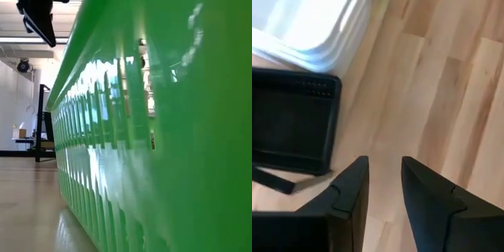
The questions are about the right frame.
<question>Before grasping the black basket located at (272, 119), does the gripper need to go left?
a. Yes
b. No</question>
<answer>a.</answer>
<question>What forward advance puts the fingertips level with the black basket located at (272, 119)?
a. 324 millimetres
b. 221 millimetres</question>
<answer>b.</answer>
